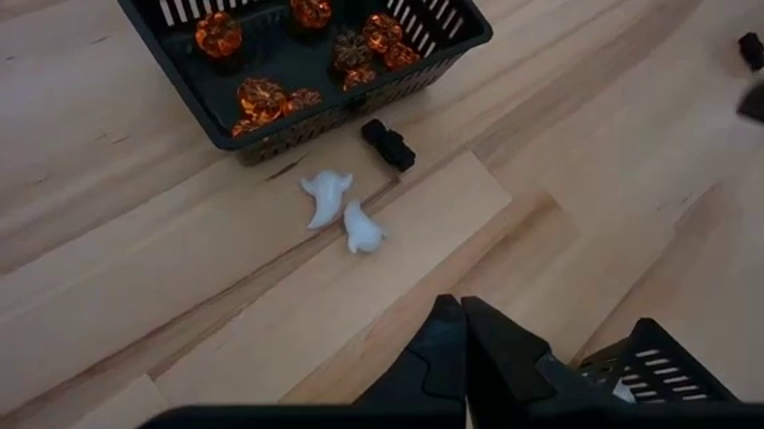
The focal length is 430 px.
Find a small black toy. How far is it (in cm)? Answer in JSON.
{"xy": [387, 140], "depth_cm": 24.0}
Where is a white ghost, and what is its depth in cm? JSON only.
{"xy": [330, 184], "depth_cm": 22.6}
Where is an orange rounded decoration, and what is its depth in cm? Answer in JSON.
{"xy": [218, 28], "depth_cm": 23.0}
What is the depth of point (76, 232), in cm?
19.0
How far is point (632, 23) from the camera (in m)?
0.361
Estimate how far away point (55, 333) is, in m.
0.177
